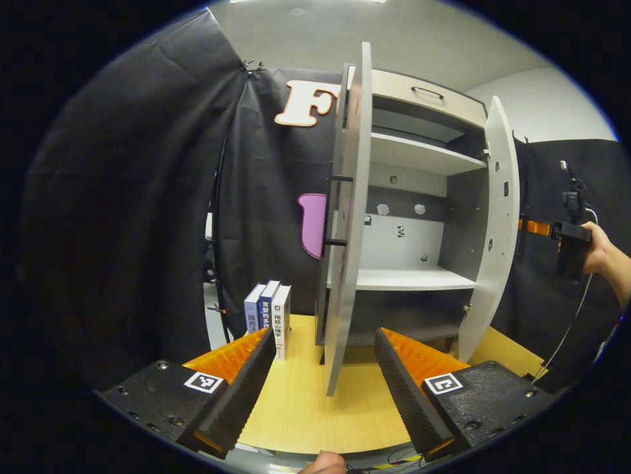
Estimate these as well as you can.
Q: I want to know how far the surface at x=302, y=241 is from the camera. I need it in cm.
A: approximately 83.4 cm
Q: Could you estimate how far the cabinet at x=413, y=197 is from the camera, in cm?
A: approximately 73.5 cm
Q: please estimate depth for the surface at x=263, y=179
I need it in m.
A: approximately 0.783 m
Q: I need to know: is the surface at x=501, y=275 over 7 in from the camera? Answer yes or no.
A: yes
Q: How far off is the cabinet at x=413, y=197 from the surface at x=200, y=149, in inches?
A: approximately 32.2 in
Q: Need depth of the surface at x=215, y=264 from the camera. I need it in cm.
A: approximately 78.9 cm
